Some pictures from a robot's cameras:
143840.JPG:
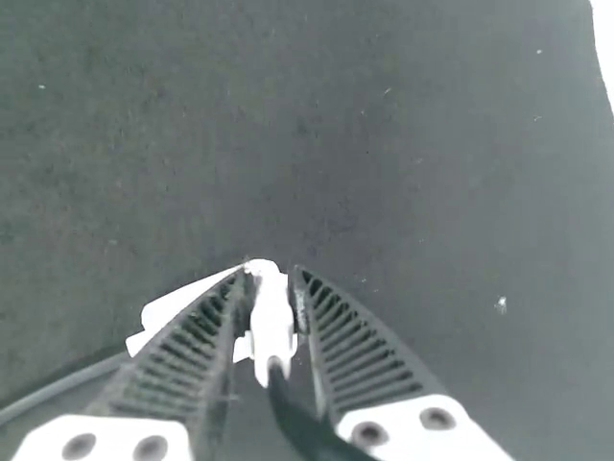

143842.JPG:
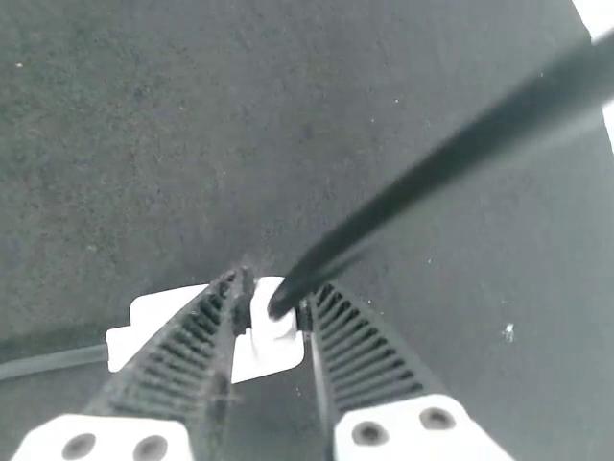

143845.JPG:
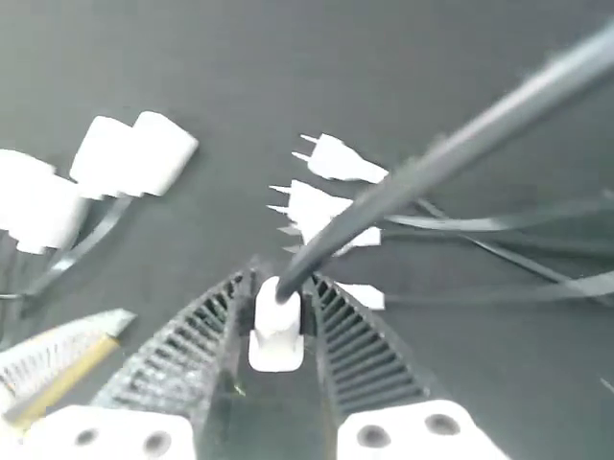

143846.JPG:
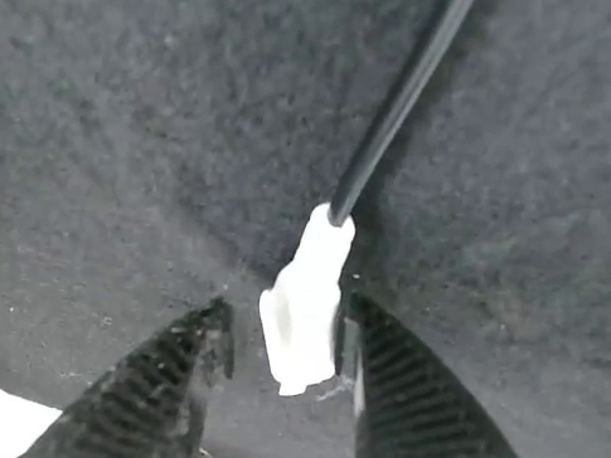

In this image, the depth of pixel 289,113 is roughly 9.8 centimeters.
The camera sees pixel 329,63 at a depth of 9.0 centimeters.
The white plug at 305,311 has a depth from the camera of 11.2 centimeters.
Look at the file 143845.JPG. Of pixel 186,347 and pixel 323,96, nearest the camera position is pixel 186,347.
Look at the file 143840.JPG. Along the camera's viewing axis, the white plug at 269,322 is 11.6 centimeters out.
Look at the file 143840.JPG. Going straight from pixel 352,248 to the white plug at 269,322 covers 7.9 centimeters.
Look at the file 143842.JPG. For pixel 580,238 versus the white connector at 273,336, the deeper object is pixel 580,238.
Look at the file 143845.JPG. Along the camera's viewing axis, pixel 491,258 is 23.3 centimeters out.
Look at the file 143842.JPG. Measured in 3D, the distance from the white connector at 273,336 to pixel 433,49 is 13.1 centimeters.
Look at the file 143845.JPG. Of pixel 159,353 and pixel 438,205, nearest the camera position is pixel 159,353.
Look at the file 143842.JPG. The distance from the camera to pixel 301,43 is 15.1 centimeters.
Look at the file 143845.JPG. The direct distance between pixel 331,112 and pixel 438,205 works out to 8.7 centimeters.
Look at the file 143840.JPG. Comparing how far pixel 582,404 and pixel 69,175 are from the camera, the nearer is pixel 69,175.
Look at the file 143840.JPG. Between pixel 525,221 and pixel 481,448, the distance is 17.6 centimeters.
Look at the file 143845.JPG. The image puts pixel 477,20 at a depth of 25.5 centimeters.
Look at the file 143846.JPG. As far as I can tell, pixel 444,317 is 13.0 centimeters from the camera.
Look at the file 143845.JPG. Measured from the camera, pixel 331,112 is 26.7 centimeters away.
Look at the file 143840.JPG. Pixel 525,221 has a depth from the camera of 22.5 centimeters.
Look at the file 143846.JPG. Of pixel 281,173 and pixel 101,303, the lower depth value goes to pixel 281,173.
